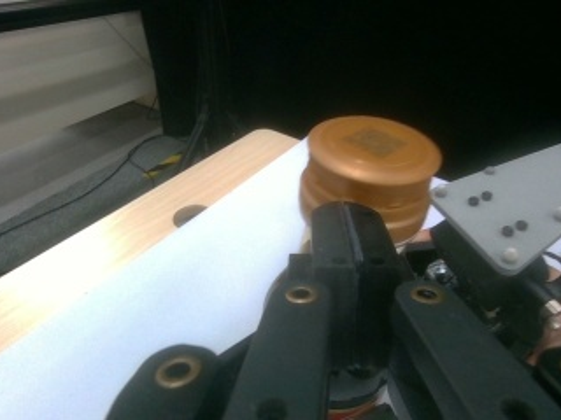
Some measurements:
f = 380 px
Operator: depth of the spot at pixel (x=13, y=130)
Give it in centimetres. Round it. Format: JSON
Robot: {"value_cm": 131}
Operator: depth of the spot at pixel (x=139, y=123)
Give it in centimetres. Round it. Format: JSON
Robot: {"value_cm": 196}
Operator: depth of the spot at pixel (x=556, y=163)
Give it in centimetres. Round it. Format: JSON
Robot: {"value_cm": 17}
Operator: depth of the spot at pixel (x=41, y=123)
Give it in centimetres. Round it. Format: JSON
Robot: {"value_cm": 138}
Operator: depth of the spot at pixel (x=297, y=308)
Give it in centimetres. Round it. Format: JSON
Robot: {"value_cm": 7}
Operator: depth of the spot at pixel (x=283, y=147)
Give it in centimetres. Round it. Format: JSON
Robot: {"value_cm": 62}
